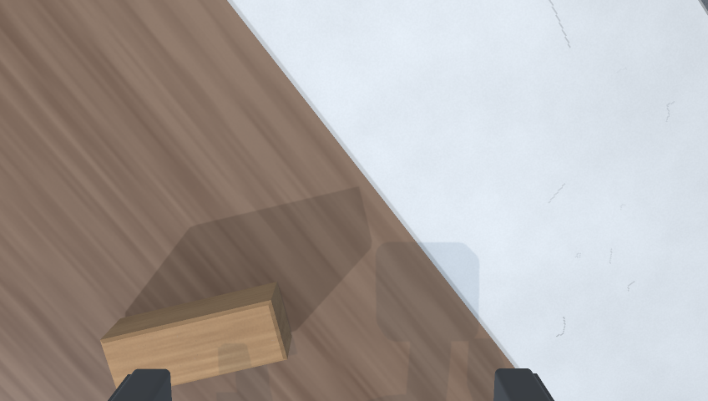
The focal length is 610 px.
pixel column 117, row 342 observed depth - 23.8 centimeters
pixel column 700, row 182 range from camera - 25.8 centimeters
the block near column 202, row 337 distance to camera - 23.8 centimeters
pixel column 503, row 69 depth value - 24.7 centimeters
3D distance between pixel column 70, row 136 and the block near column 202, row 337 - 9.8 centimeters
